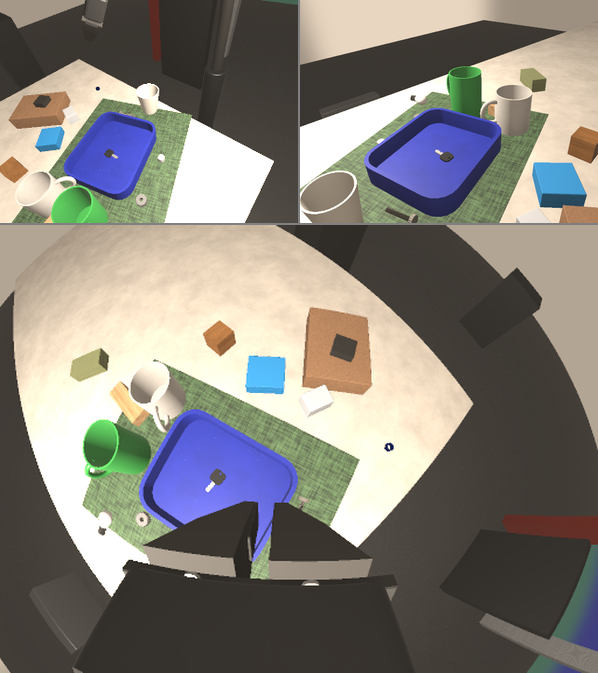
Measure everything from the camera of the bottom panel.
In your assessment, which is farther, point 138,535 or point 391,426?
point 391,426

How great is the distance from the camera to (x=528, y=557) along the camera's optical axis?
886 millimetres

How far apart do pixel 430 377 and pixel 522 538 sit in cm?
141.6

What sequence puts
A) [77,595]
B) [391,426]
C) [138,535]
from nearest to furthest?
[138,535] → [391,426] → [77,595]

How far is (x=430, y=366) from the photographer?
0.515m

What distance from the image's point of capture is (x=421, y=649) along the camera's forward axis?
4.101ft

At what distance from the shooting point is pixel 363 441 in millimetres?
461

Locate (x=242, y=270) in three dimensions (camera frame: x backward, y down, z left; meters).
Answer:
(-0.496, -0.447, 0.142)

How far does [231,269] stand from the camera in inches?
19.43

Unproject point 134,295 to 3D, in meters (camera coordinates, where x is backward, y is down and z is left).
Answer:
(-0.452, -0.398, 0.425)

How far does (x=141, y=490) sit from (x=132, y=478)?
0.064m

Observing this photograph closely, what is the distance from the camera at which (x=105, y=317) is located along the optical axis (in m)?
0.434

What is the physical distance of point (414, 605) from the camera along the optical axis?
130.4 cm

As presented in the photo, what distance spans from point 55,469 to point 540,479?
3.264 meters

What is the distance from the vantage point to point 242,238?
52.0 cm

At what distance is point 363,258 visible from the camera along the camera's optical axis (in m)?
1.725

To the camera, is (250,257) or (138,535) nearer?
(138,535)

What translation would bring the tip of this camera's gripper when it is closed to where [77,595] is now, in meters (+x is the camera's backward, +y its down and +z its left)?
(-0.800, 0.906, 1.400)

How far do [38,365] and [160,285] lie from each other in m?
0.429

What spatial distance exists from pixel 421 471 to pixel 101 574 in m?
0.708

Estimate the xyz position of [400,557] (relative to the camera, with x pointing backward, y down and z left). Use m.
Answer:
(-1.346, 0.673, -0.636)

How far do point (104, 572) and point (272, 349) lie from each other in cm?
58.4

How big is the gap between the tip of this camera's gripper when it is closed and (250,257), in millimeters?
677

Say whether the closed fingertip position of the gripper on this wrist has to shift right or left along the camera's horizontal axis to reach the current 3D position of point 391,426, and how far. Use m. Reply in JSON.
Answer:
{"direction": "right", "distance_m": 0.201}

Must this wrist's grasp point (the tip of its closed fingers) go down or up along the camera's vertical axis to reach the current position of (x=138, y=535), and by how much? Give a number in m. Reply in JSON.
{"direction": "down", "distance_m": 0.132}

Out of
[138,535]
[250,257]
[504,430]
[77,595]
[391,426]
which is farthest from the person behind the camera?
[504,430]
